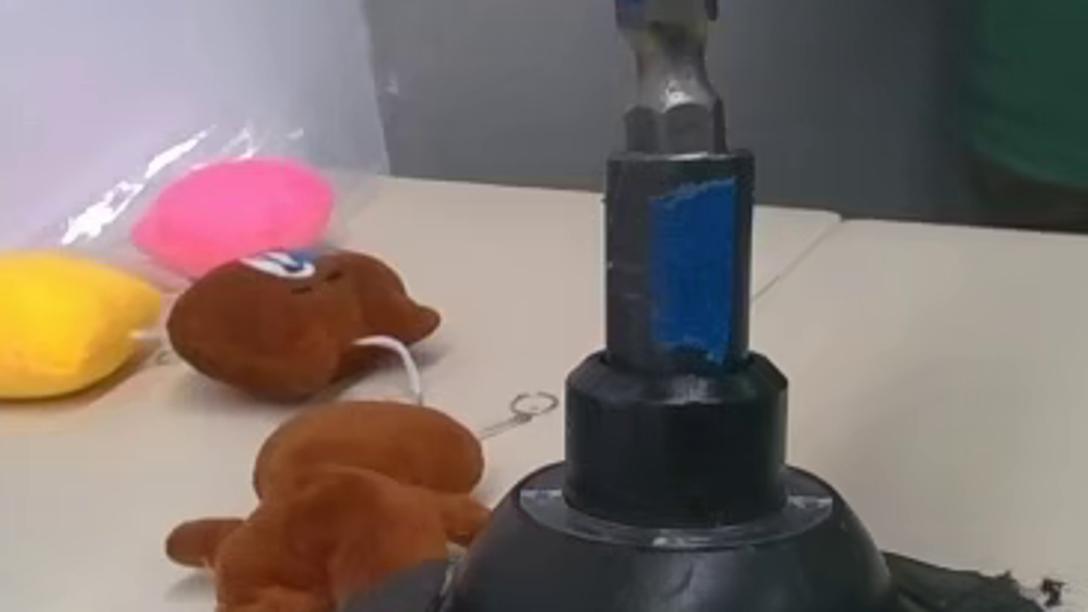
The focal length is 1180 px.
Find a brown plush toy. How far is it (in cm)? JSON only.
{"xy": [364, 482], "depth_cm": 33.0}
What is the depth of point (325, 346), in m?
0.474
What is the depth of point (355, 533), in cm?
32.2
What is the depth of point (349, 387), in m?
0.492
